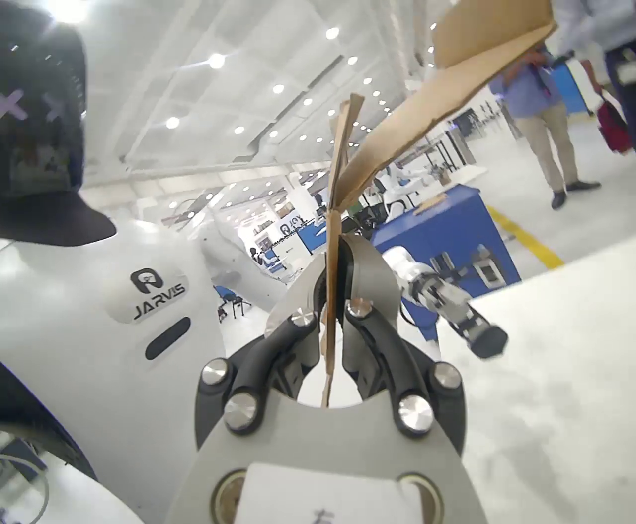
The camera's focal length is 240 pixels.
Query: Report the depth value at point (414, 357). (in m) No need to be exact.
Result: About 0.08 meters
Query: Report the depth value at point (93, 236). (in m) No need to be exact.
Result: About 0.27 meters
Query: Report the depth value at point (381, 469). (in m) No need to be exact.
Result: About 0.05 meters
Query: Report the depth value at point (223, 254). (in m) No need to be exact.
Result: About 0.50 meters
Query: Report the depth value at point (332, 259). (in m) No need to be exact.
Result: About 0.11 meters
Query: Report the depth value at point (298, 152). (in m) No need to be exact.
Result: About 6.25 meters
